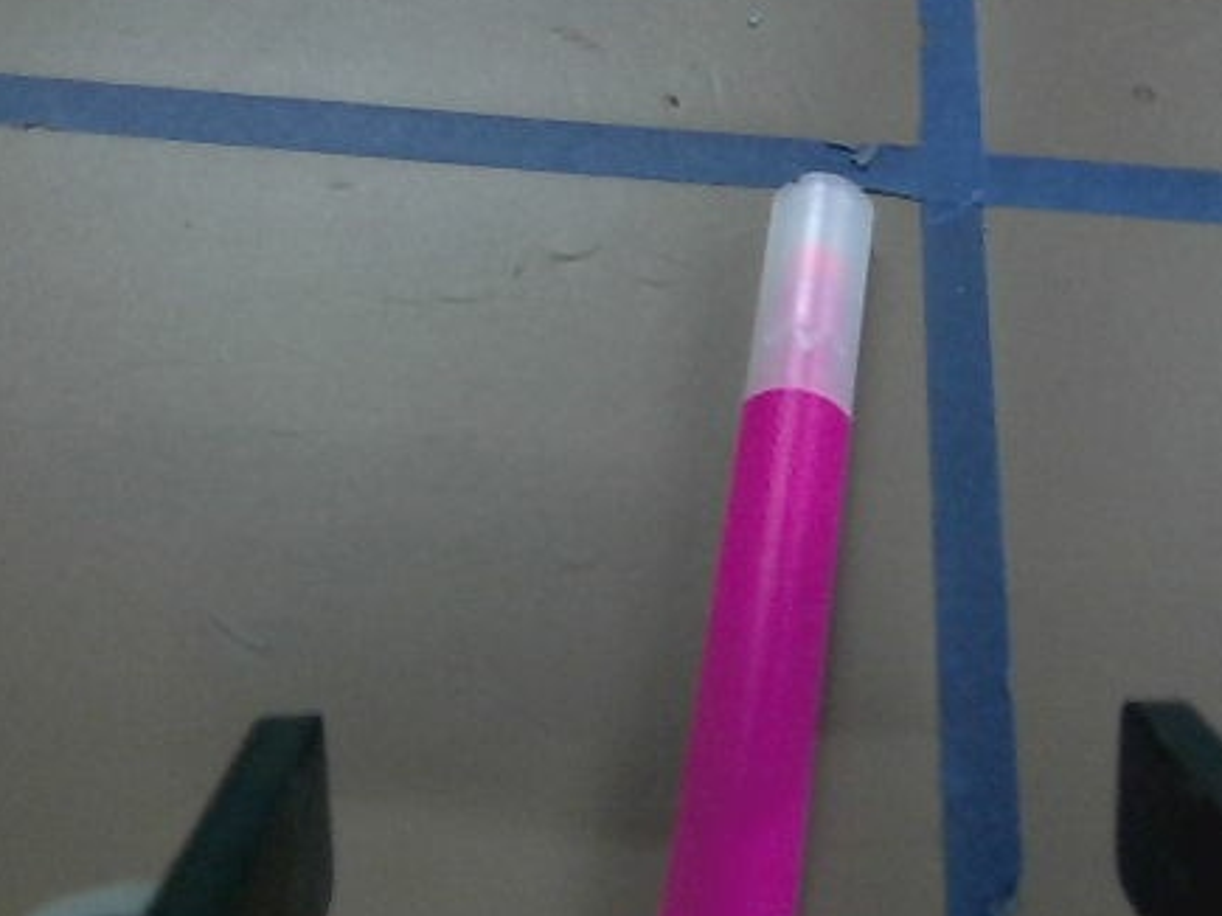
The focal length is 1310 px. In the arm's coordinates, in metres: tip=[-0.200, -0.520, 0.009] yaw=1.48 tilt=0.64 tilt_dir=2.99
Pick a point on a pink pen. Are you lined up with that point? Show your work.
Pink pen: pixel (745, 790)
Spot straight below the gripper: (711, 749)
Offset right in the picture ≈ 0.003 m
Offset up in the picture ≈ -0.005 m
Picture right, in the arm's axes = (cos(yaw), sin(yaw)) = (cos(1.48), sin(1.48)) = (0.091, 0.996)
Picture up, in the arm's axes = (-sin(yaw), cos(yaw)) = (-0.996, 0.091)
Move = offset right × picture right + offset up × picture up = 0.003 × (0.091, 0.996) + (-0.005) × (-0.996, 0.091) = (0.005, 0.003) m
Goal = tip + move = (-0.200, -0.520) + (0.005, 0.003) = (-0.195, -0.517) m
Distance to move = √(0.005² + 0.003²) = 0.006 m
Lined up (within 0.02 m)? 0.006 < 0.02, so yes
